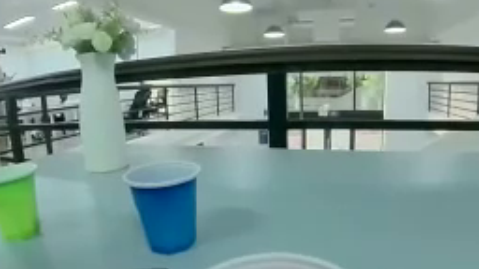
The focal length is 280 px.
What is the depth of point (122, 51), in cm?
52.3
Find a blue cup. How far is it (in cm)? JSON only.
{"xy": [161, 187], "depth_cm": 23.5}
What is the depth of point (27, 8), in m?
4.402
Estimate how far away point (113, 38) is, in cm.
48.1
